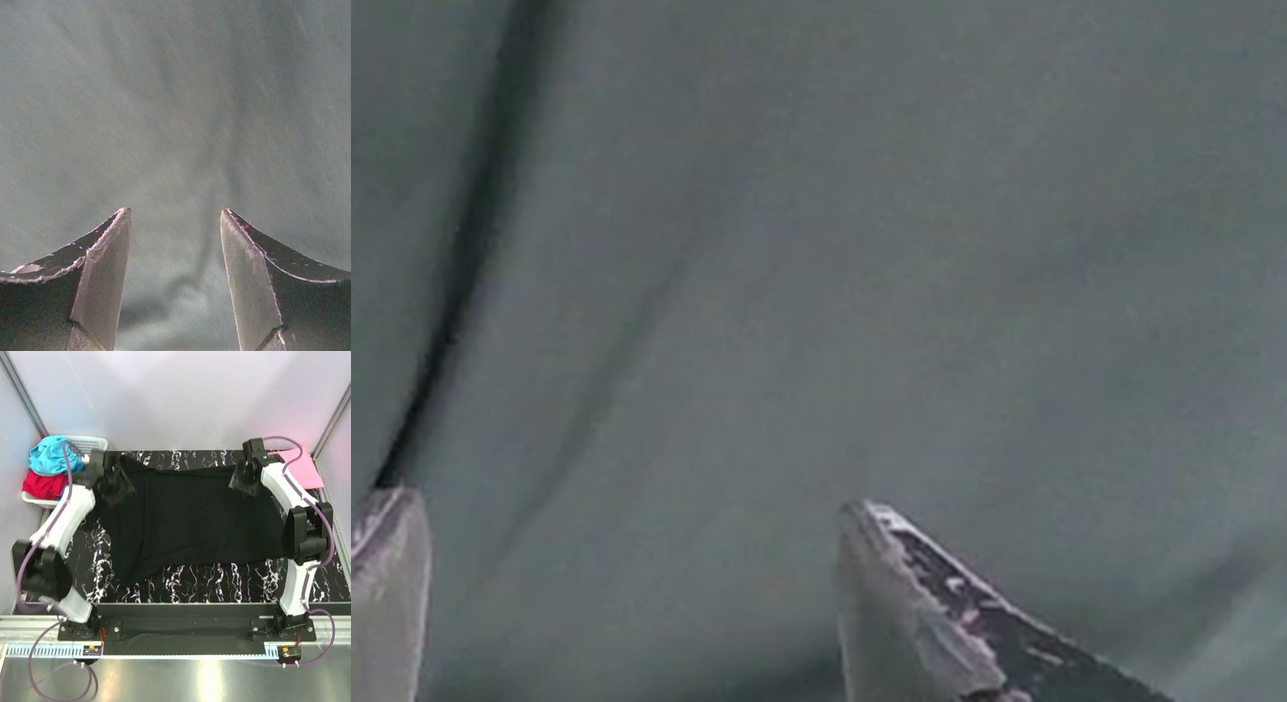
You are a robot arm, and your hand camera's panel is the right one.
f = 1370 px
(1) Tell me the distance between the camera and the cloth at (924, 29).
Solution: 342mm
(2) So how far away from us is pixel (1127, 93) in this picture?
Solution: 381mm
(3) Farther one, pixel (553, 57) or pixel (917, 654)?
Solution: Pixel (553, 57)
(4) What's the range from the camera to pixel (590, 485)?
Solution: 332mm
